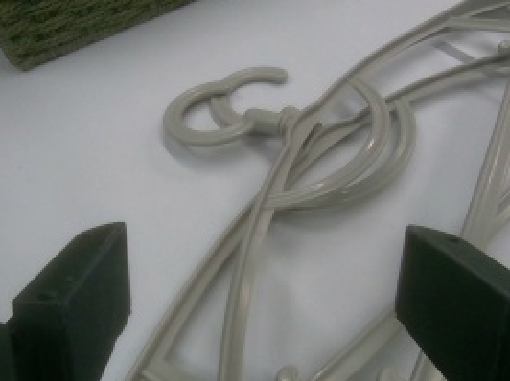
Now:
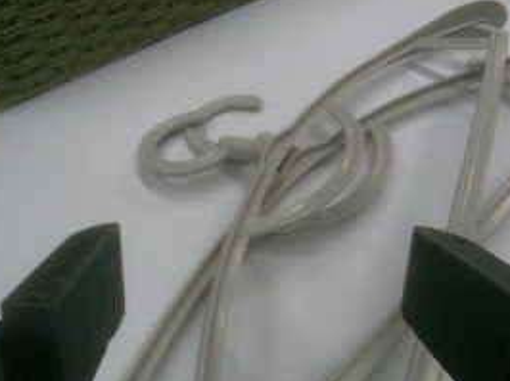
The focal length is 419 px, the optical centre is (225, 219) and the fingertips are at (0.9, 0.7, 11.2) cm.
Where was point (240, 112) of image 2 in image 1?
[266, 83]
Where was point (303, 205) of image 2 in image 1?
[325, 184]
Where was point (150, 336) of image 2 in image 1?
[174, 301]
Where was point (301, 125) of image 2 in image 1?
[328, 101]
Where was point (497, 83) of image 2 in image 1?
out of view
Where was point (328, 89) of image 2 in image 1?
[356, 65]
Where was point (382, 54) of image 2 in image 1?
[412, 32]
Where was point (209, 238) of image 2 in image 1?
[234, 209]
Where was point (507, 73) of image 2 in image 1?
out of view
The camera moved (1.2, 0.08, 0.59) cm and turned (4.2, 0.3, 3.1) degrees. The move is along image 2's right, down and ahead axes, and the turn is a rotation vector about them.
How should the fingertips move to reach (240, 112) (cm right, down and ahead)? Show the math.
Same point in image 1: (266, 83)
Lens distortion: small
With the camera's turn undone = (266, 83) rotated by (-4.2, -0.3, -3.1) degrees = (257, 114)
Shift in x = 257 - 240 = 17 px
Pixels from centre = 257 - 225 = 32 px
Depth = (focal length × move right - pixels from centre × move ahead) / shift = (419 × 1.2 - 32 × 0.59) / 17 = (502.8 - 18.88) / 17 = 483.92 / 17 = 28.5 cm
Right of the camera = (x - centre x) × depth / focal length = (240 - 225) × 28.5 / 419 = 1.0 cm
Down from the camera = (y - centre y) × depth / focal length = (112 - 219) × 28.5 / 419 = -7.3 cm
From the fingertips = (right, down, depth) - fingertips = (1.0, -7.3, 28.5) - (0.9, 0.7, 11.2) = (0.1, -8.0, 17.3) cm
Between the fingers? no
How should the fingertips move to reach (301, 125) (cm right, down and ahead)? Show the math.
Same point in image 1: (328, 101)
Lens distortion: small
With the camera's turn undone = (328, 101) rotated by (-4.2, -0.3, -3.1) degrees = (318, 128)
Shift in x = 318 - 301 = 17 px
Pixels from centre = 318 - 225 = 93 px
Depth = (focal length × move right - pixels from centre × move ahead) / shift = (419 × 1.2 - 93 × 0.59) / 17 = (502.8 - 54.87) / 17 = 447.93 / 17 = 26.3 cm
Right of the camera = (x - centre x) × depth / focal length = (301 - 225) × 26.3 / 419 = 4.8 cm
Down from the camera = (y - centre y) × depth / focal length = (125 - 219) × 26.3 / 419 = -5.9 cm
From the fingertips = (right, down, depth) - fingertips = (4.8, -5.9, 26.3) - (0.9, 0.7, 11.2) = (3.9, -6.6, 15.1) cm
Between the fingers? no
